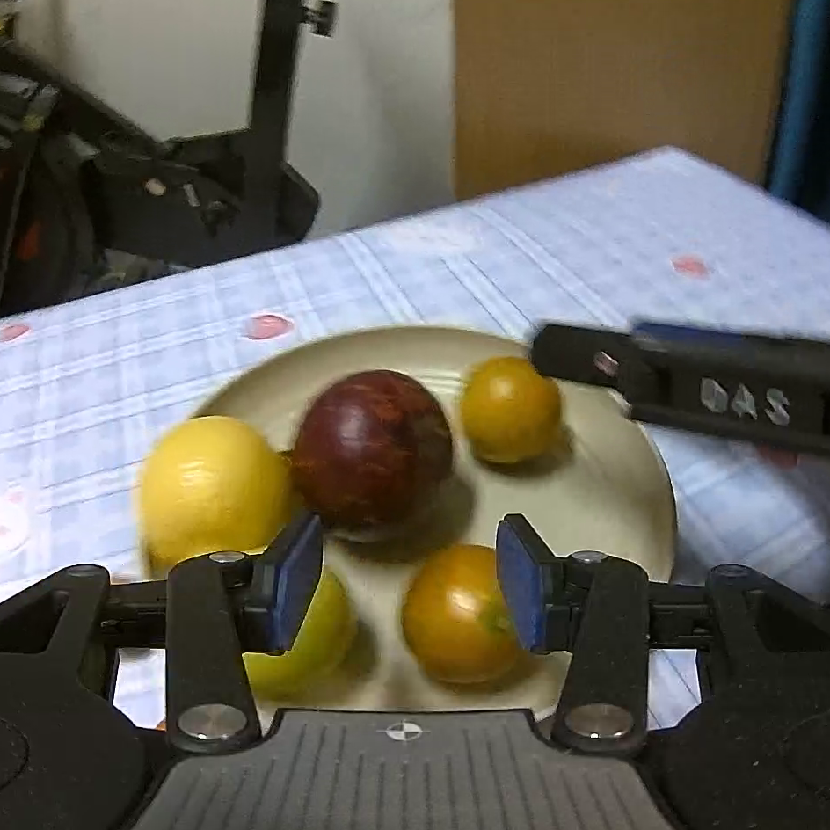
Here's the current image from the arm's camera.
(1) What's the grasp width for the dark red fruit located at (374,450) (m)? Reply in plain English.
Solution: The true width of the dark red fruit located at (374,450) is 0.05 m.
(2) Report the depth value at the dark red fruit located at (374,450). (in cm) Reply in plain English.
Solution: The dark red fruit located at (374,450) appears at a camera distance of 20 cm.
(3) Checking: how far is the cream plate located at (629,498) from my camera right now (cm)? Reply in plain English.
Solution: Along the camera's viewing axis, the cream plate located at (629,498) is 23 cm out.
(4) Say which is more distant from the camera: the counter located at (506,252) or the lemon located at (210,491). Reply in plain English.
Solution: Of the counter located at (506,252) and the lemon located at (210,491), the more distant from the viewpoint is the counter.
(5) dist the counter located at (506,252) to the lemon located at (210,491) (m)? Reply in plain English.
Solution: The distance separating the counter located at (506,252) and the lemon located at (210,491) is roughly 0.26 m.
